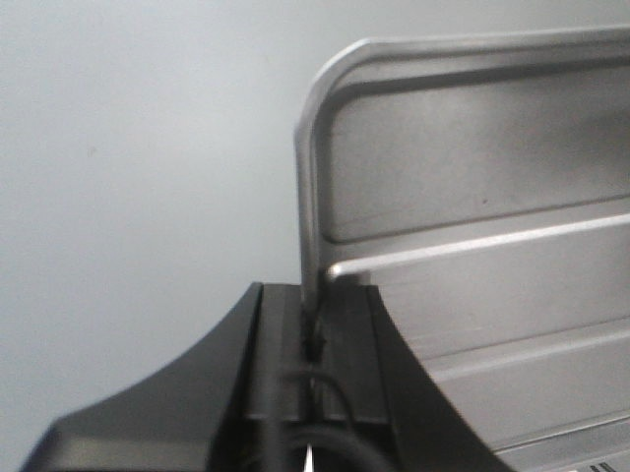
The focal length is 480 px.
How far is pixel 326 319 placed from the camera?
0.339 feet

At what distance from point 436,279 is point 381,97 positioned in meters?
0.060

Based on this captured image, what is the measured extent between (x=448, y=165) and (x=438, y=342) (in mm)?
60

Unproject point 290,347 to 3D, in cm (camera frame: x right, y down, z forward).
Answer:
(-0.3, 2.7, 9.8)

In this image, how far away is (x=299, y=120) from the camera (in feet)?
0.352

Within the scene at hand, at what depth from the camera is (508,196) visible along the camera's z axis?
0.145 m

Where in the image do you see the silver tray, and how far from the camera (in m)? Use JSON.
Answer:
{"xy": [473, 196], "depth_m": 0.143}

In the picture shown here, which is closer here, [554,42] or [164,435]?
[164,435]

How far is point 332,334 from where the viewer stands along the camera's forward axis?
0.317ft

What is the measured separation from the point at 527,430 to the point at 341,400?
0.456 ft

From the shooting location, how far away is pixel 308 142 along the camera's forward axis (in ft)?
0.352

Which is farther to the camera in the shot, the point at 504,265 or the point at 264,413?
the point at 504,265

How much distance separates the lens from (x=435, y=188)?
13.8 cm

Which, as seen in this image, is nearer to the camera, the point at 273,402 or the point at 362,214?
the point at 273,402

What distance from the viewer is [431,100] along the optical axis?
126 mm

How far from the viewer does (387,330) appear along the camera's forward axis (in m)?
0.100

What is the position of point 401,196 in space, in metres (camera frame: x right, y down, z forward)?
(0.027, -0.005, 0.134)

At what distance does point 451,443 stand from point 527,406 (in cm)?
13.0
